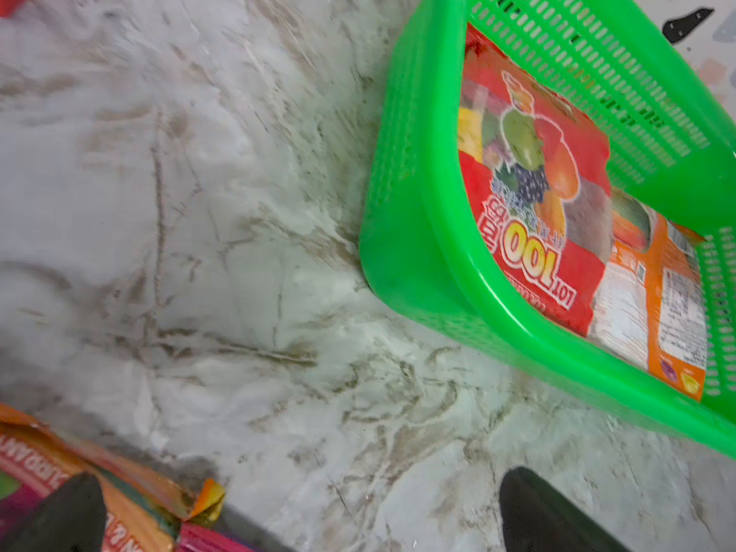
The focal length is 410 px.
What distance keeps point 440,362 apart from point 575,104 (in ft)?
0.744

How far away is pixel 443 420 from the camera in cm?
24.6

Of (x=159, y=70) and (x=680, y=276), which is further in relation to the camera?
(x=680, y=276)

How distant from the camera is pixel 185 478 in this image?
15.5 cm

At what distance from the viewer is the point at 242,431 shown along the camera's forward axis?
17.3 cm

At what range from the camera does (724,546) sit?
1.350ft

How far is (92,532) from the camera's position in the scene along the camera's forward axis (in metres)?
0.083

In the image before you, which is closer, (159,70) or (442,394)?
(159,70)

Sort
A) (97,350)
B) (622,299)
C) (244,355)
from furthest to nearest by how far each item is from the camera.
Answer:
(622,299) > (244,355) > (97,350)

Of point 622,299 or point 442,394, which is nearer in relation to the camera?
point 442,394

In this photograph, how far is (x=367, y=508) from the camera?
7.98 inches

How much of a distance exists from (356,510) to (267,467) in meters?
0.050

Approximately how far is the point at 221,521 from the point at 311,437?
0.050 metres

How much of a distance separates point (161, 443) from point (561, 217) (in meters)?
0.229

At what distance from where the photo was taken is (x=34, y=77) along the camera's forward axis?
14.8 centimetres

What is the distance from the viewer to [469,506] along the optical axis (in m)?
0.243

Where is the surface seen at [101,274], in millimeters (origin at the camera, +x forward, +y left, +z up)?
(150, 108, 0)

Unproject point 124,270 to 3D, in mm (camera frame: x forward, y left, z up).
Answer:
(156, 101, 2)

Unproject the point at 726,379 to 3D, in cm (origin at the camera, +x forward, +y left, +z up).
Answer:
(35.9, -26.2, -7.1)

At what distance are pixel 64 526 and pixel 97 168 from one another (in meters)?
0.135

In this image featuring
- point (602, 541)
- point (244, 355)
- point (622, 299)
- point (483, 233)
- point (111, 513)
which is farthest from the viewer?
point (622, 299)

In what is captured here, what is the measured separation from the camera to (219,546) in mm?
144

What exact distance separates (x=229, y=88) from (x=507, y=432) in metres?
0.252
